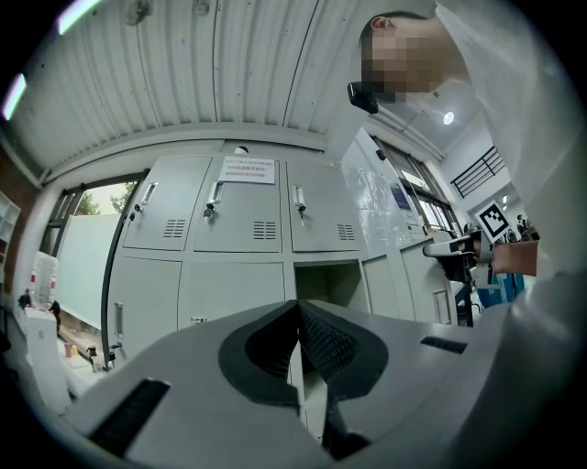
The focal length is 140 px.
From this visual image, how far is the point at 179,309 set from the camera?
0.885ft

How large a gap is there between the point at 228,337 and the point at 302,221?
0.420m

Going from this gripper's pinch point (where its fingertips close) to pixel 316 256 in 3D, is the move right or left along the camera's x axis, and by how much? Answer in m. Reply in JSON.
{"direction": "right", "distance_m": 0.060}

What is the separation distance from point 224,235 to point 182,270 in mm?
156

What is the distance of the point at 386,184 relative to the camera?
82.6 cm

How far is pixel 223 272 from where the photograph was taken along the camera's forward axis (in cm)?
34.1

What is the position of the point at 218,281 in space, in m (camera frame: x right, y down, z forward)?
(-0.203, 0.126, 0.329)

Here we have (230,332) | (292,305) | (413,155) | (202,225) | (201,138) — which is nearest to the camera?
(230,332)

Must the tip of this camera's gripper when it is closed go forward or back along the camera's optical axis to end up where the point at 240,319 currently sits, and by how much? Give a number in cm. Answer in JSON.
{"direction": "back", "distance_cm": 3.4}

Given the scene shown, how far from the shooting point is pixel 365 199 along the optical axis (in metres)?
0.686

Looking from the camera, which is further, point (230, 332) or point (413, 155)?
point (413, 155)

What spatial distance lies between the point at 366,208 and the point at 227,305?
0.714 meters

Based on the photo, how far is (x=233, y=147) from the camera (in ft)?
3.894

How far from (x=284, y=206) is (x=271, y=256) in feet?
0.602

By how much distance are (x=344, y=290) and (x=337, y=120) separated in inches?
60.68

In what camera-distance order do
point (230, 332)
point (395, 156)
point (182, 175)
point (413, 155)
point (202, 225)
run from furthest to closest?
point (413, 155)
point (395, 156)
point (182, 175)
point (202, 225)
point (230, 332)

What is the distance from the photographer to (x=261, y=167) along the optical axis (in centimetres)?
52.5

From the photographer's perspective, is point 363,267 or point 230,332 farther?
point 363,267

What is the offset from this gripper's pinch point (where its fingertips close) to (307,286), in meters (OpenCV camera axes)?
(0.065, 0.253, 0.669)

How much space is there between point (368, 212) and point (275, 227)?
48.6 cm

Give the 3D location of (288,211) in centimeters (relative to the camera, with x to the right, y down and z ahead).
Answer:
(-2.4, -7.9, 46.8)

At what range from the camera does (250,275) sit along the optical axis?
358 millimetres

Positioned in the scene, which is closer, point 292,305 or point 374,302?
point 292,305

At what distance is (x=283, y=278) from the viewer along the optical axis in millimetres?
377

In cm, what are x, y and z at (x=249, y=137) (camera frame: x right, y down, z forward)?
(-47.6, -99.2, 121.5)

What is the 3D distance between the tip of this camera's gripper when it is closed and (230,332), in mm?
65

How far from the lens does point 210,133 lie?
1.070 metres
